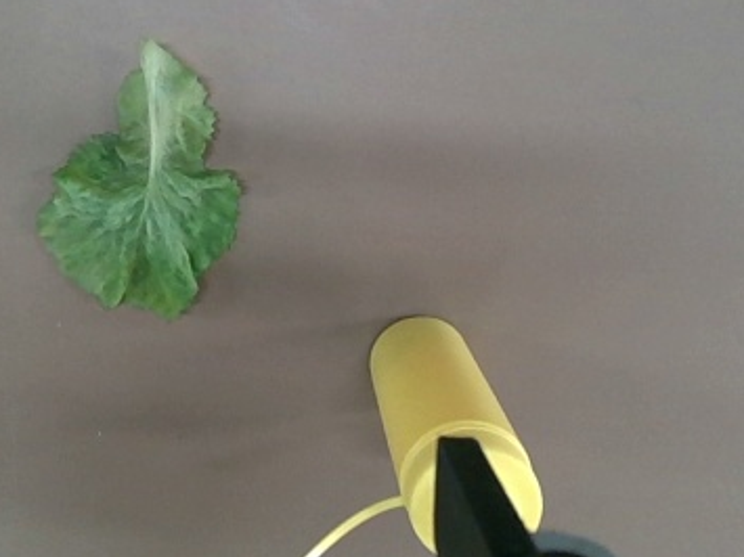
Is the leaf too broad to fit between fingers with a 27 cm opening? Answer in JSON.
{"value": false}
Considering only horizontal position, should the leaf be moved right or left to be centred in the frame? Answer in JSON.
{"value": "right"}
